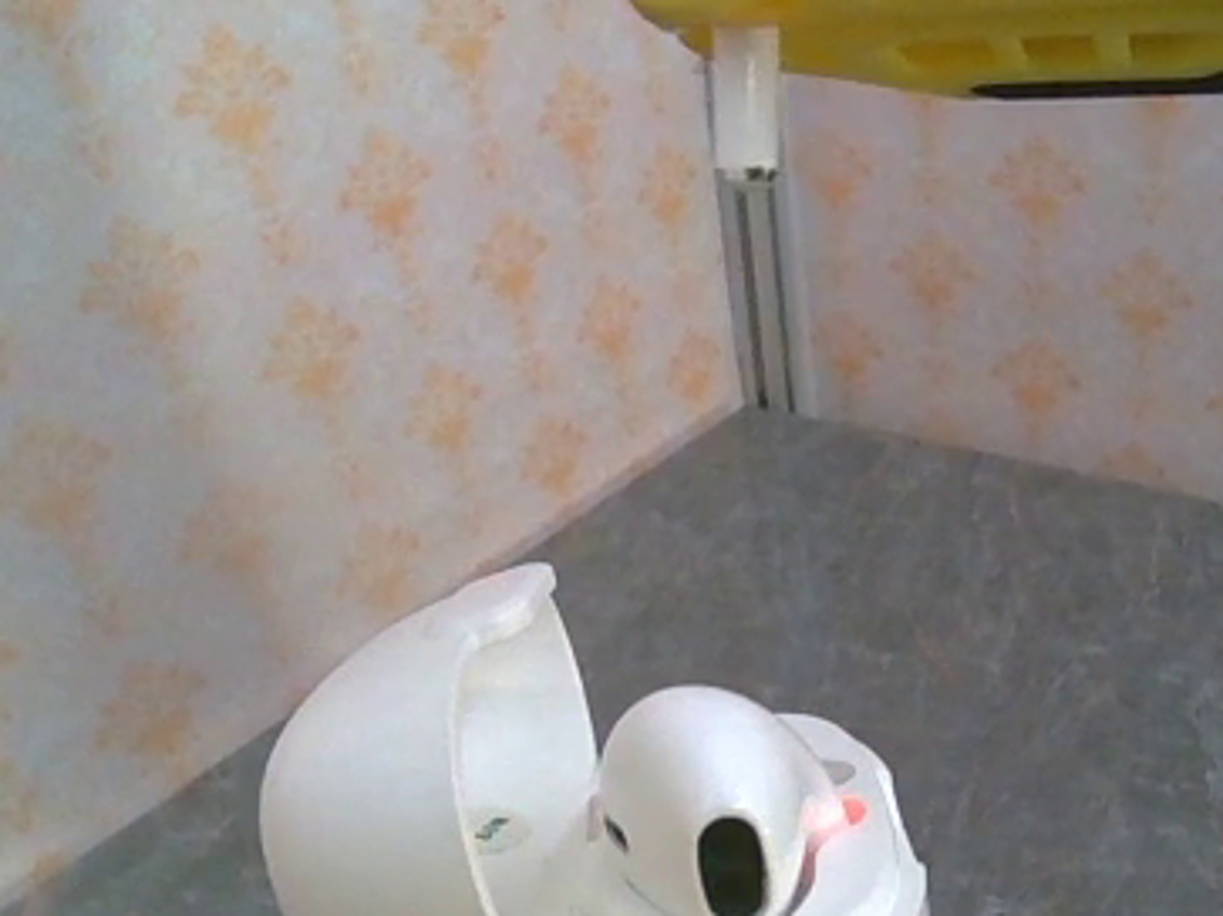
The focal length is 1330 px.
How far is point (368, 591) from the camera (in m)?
0.721
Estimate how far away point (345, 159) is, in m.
0.645
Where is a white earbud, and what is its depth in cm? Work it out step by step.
Position in the image: (719, 799)
Edges: (607, 747), (807, 866)
Span in the image = √((807 − 607)² + (866 − 747)²) = 233 px
True span ≈ 1.3 cm
Distance from the camera = focal length × true span / span in the image = 1330 × 1.3 / 233 = 7.4 cm
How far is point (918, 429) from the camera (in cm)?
92.2
